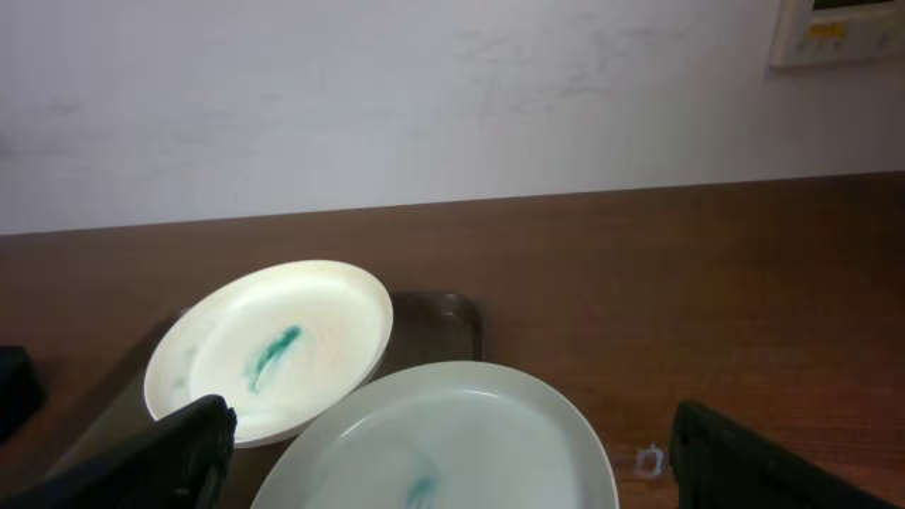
(1) I need the distance from the fingertips to the back plate located at (270, 351). Roughly is fine.
Solution: 312 millimetres
